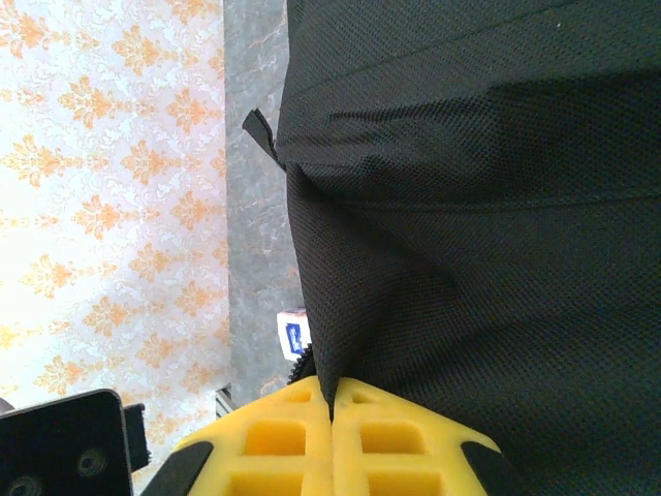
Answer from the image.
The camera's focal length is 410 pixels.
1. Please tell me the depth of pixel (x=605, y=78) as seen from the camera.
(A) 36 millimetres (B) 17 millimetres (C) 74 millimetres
C
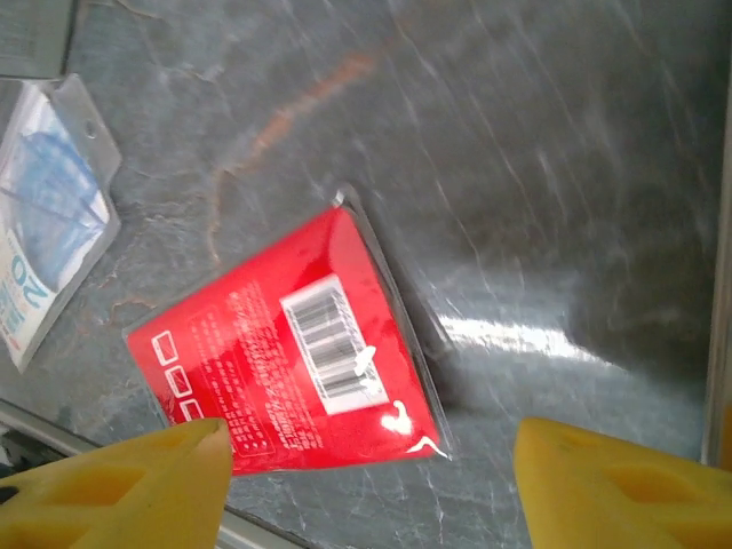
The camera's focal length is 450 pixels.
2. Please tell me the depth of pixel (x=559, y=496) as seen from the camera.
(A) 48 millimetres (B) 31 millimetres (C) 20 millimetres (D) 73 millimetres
D
